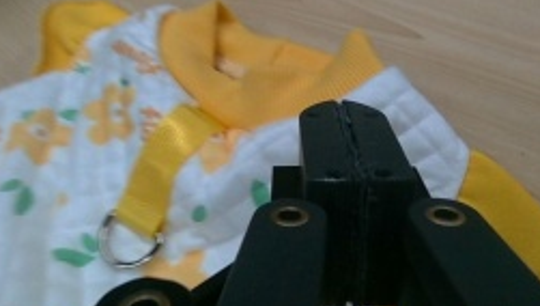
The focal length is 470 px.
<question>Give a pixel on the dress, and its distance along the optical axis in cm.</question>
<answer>(5,177), 19 cm</answer>
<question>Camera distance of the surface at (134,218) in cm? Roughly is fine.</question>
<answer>17 cm</answer>
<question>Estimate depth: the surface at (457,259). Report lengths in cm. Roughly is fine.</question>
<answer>6 cm</answer>
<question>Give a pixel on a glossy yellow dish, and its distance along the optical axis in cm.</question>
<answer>Not found</answer>
